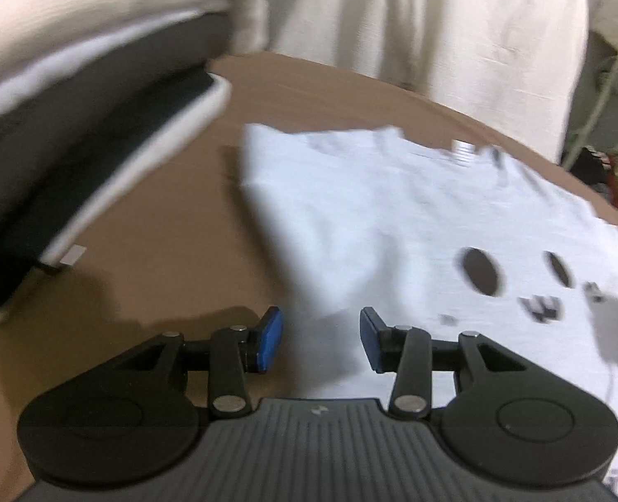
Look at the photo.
farther item, the spot at pixel (149, 347) vs the spot at pixel (200, 317): The spot at pixel (200, 317).
depth at the spot at pixel (79, 198): 171 millimeters.
spatial distance the spot at pixel (200, 317) to the spot at pixel (298, 117): 232 millimeters.
the spot at pixel (79, 110) depth estimate: 146 millimeters.
the spot at pixel (253, 368) depth (from camera): 97 millimeters.
sensor-to-spot at pixel (298, 117) distance: 298 millimeters.
camera-to-spot at pixel (220, 202) distance: 200 millimeters.
